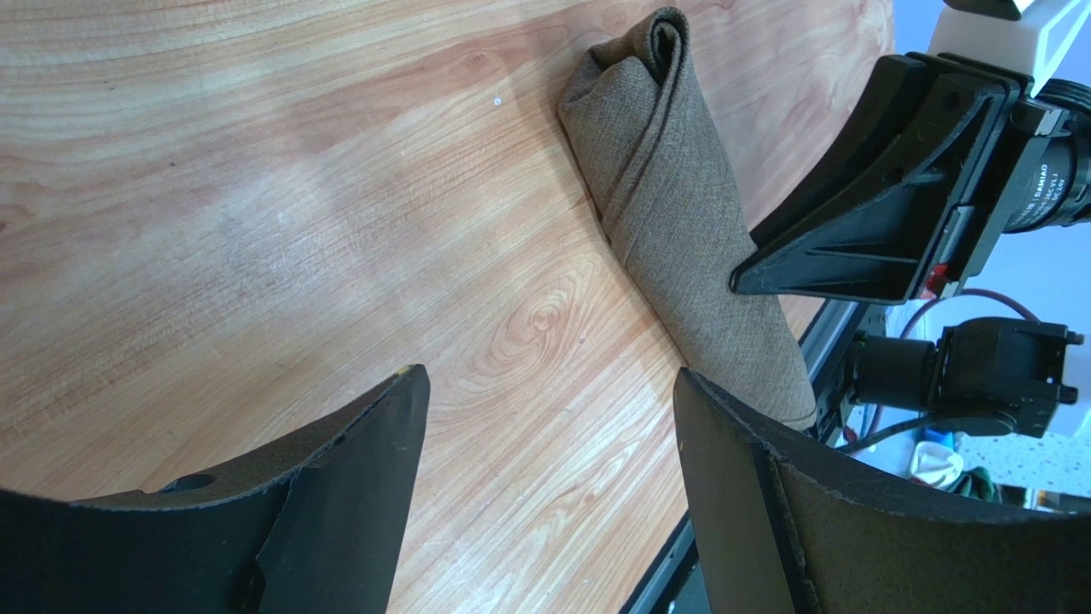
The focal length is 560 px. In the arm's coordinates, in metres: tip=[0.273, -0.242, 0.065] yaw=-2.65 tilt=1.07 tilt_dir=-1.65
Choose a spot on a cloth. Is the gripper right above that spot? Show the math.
Cloth: pixel (634, 112)
Where the gripper would land: (430, 360)
Gap right in the picture ≈ 0.075 m
Gap up in the picture ≈ 0.096 m
Picture right, in the arm's axes = (cos(yaw), sin(yaw)) = (cos(-2.65), sin(-2.65)) = (-0.882, -0.472)
Picture up, in the arm's axes = (-sin(yaw), cos(yaw)) = (0.472, -0.882)
Move = gap right · picture right + gap up · picture up = 0.075 · (-0.882, -0.472) + 0.096 · (0.472, -0.882) = (-0.021, -0.120) m
Target = tip + move = (0.273, -0.242) + (-0.021, -0.120) = (0.252, -0.362) m
Distance to move = √((-0.021)² + (-0.120)²) = 0.122 m
Lined up (within 0.02 m)? 0.122 ≥ 0.02, so no
